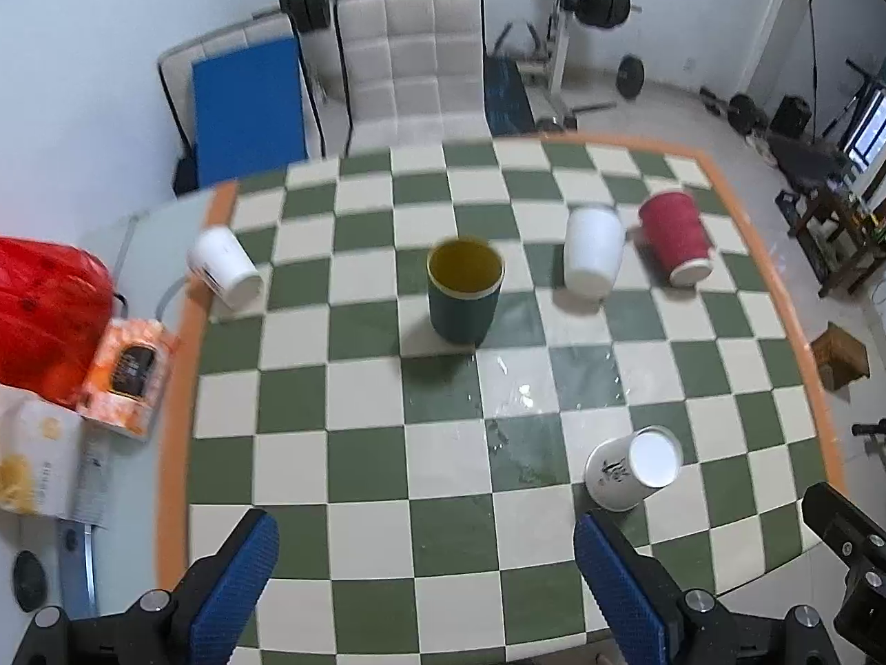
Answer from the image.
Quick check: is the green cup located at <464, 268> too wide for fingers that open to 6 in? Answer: No.
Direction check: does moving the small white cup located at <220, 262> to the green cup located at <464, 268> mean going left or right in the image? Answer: Right.
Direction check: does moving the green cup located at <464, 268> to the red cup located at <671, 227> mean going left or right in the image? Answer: Right.
